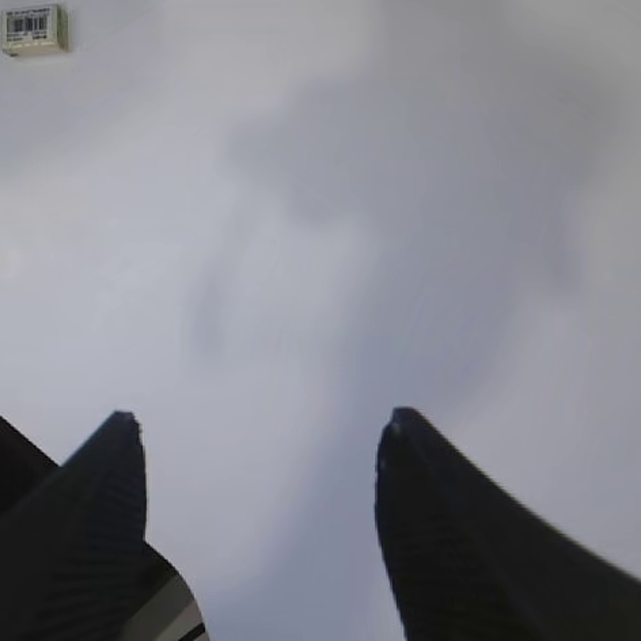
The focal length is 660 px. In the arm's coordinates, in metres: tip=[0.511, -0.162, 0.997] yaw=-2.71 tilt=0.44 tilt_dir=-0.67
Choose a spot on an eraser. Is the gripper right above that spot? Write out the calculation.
Eraser: pixel (34, 29)
Where the gripper would land: (337, 325)
Gap right in the picture ≈ -0.157 m
Gap up in the picture ≈ 0.153 m
Picture right, in the arm's axes = (cos(yaw), sin(yaw)) = (cos(-2.71), sin(-2.71)) = (-0.908, -0.418)
Picture up, in the arm's axes = (-sin(yaw), cos(yaw)) = (0.418, -0.908)
Move = gap right · picture right + gap up · picture up = -0.157 · (-0.908, -0.418) + 0.153 · (0.418, -0.908) = (0.207, -0.073) m
New position = tip + move = (0.511, -0.162) + (0.207, -0.073) = (0.718, -0.235) m
Length of the move = √(0.207² + (-0.073)²) = 0.219 m
Lined up (within 0.02 m)? 0.219 ≥ 0.02, so no
